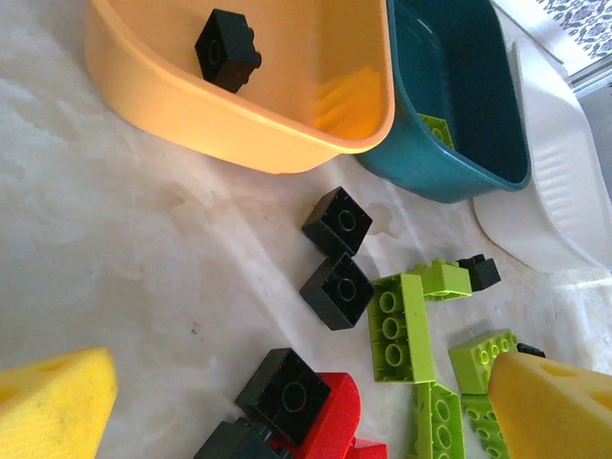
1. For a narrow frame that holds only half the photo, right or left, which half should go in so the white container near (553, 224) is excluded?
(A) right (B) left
B
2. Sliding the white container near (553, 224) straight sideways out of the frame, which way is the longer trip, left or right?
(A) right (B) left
B
